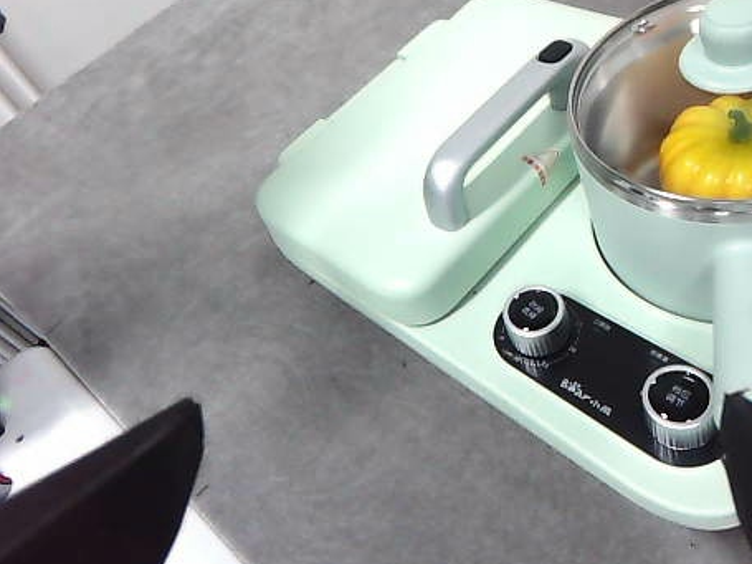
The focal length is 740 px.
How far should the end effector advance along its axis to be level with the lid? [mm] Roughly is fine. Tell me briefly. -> 225 mm along the approach axis.
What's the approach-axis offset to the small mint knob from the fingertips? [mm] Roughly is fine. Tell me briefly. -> 223 mm along the approach axis.
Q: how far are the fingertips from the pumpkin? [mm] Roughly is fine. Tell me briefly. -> It measures 300 mm.
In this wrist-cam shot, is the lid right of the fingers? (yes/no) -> Yes.
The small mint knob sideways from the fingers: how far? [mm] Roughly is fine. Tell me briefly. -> 118 mm to the right, approximately.
